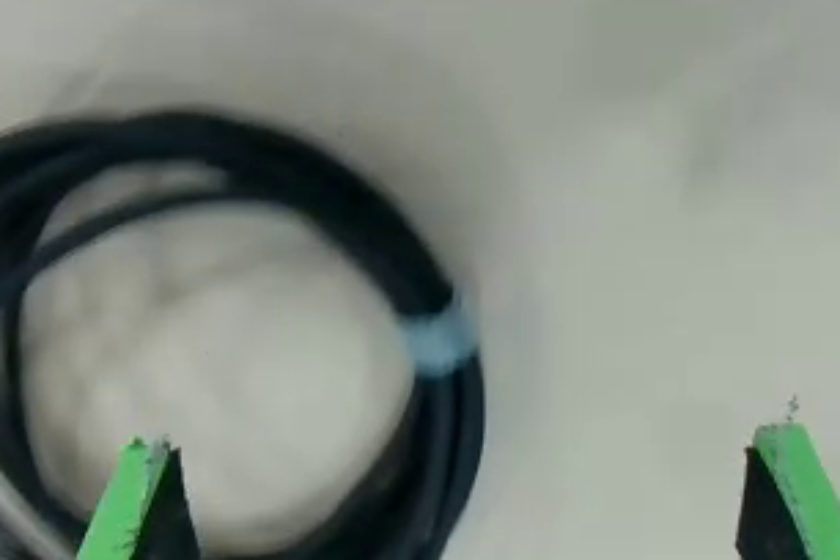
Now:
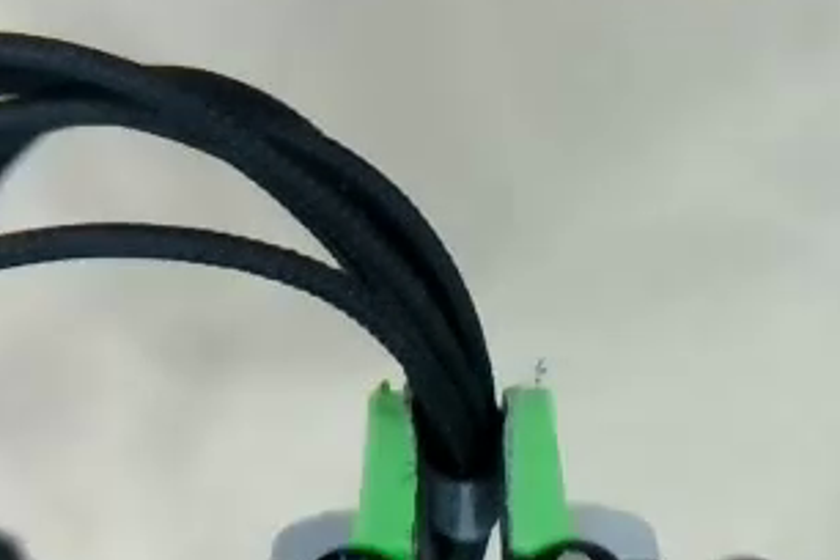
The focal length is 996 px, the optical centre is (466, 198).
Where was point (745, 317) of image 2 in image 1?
[805, 288]
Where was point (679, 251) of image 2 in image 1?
[727, 220]
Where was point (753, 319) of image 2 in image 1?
[815, 290]
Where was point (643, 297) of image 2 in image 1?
[689, 277]
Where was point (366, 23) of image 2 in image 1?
out of view
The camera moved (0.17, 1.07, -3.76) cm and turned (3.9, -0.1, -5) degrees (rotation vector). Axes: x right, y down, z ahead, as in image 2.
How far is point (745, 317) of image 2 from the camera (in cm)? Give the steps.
Match in image 1: (805, 288)
Lens distortion: too large to triangulate
Depth: about 25.2 cm
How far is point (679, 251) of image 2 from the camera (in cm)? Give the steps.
Match in image 1: (727, 220)
Lens distortion: small
Corrected for the turn = (727, 220) rotated by (-3.9, 0.1, 5) degrees = (724, 311)
Disparity in y = 311 - 251 = 60 px
Pixels from centre = 311 - 198 = 113 px
Depth = (focal length * move down - pixels from centre * move ahead) / disparity = (996 * 1.07 - 113 * (-3.76)) / 60 = (1065.72 - (-424.88)) / 60 = 1490.6 / 60 = 24.8 cm
